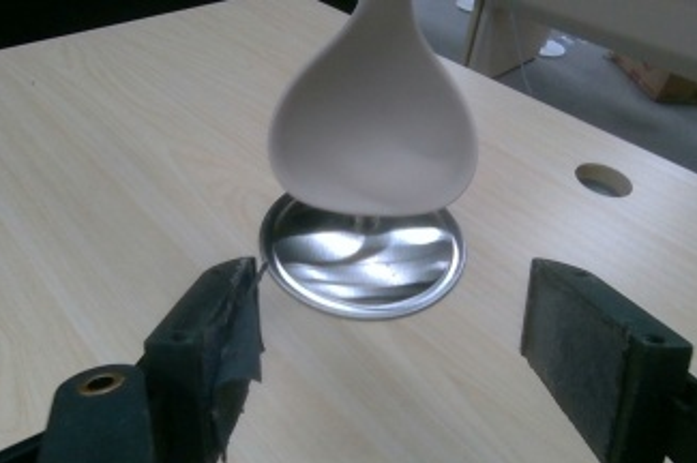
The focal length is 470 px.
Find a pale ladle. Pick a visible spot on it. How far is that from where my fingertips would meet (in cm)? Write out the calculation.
Where the fingertips would meet: at (385, 284), depth ≈ 11.2 cm
Pale ladle: at (374, 133), depth ≈ 19.3 cm
Ahead = object depth − fingertip depth = 19.3 − 11.2 = 8.1 cm
Right of the fingertips ≈ 0.2 cm
Down from the fingertips ≈ -5.7 cm
Straight-line distance = √(ahead² + right² + down²) = √(8.1² + 0.2² + (-5.7)²) = 9.9 cm
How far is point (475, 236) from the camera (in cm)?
35.3
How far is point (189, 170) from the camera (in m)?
0.387
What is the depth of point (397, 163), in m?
0.196
